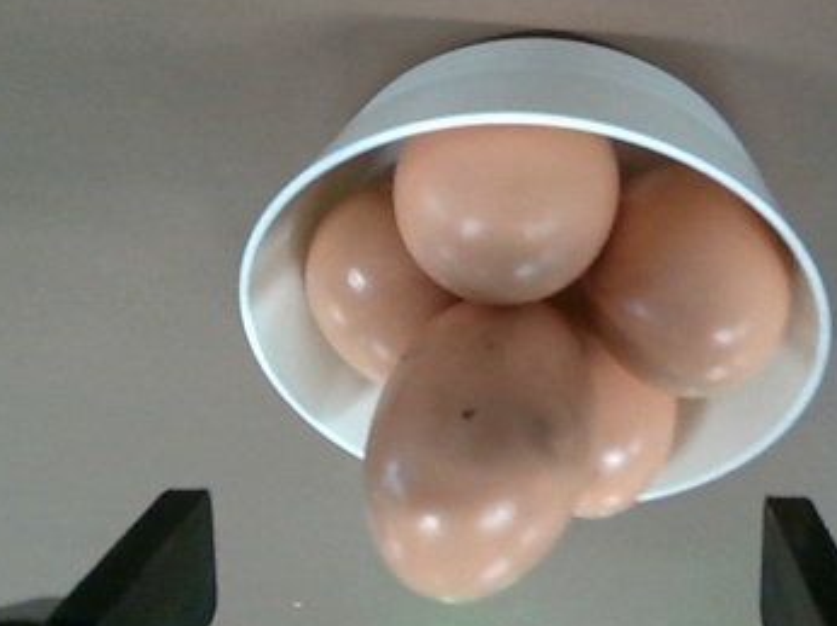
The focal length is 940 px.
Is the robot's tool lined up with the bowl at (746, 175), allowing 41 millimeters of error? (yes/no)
No.
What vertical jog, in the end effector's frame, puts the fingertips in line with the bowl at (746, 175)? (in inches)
up 2.3
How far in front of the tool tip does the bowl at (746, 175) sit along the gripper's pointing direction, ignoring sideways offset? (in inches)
0.7
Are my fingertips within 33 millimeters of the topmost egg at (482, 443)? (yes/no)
Yes.
